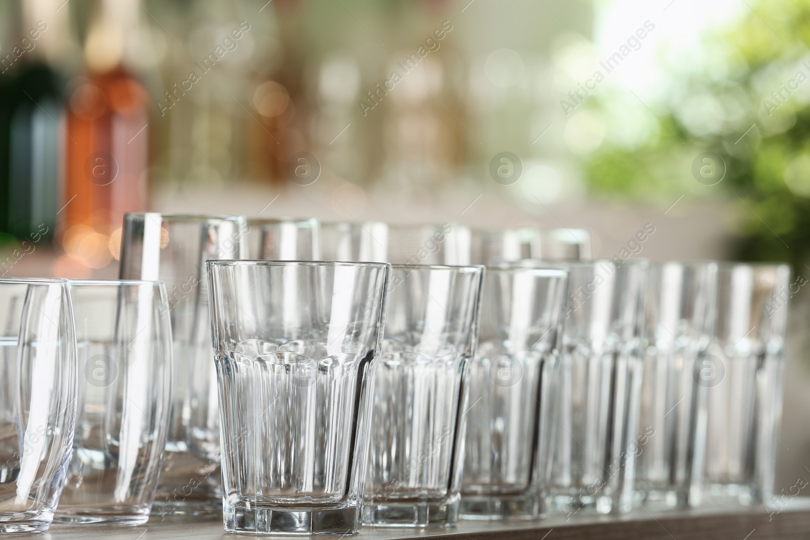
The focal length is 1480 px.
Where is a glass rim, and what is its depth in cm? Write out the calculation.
Location: (293, 262)
Opposite edges: (206, 262), (391, 265)
Span in the image = sqrt((391 - 206)^2 + (265 - 262)^2) = 185 px
Real span ≈ 9.0 cm
Distance from the camera = focal length * real span / span in the image = 1480 * 9.0 / 185 = 72.0 cm
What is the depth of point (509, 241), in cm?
95.9
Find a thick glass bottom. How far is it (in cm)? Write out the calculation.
Location: (411, 513)
Opposite edges: (364, 515), (457, 512)
Span in the image = sqrt((457 - 364)^2 + (515 - 512)^2) = 93 px
Real span ≈ 4.8 cm
Distance from the camera = focal length * real span / span in the image = 1480 * 4.8 / 93 = 76.4 cm
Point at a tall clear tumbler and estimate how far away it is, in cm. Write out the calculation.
Location: (191, 346)
Opposite edges: (179, 215), (194, 514)
Span in the image = sqrt((194 - 179)^2 + (514 - 215)^2) = 299 px
Real span ≈ 16.4 cm
Distance from the camera = focal length * real span / span in the image = 1480 * 16.4 / 299 = 81.2 cm
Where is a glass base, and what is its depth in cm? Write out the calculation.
Location: (99, 517)
Opposite edges: (53, 515), (148, 519)
Span in the image = sqrt((148 - 53)^2 + (519 - 515)^2) = 95 px
Real span ≈ 4.8 cm
Distance from the camera = focal length * real span / span in the image = 1480 * 4.8 / 95 = 74.8 cm
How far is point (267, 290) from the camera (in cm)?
71.8
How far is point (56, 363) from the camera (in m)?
0.721
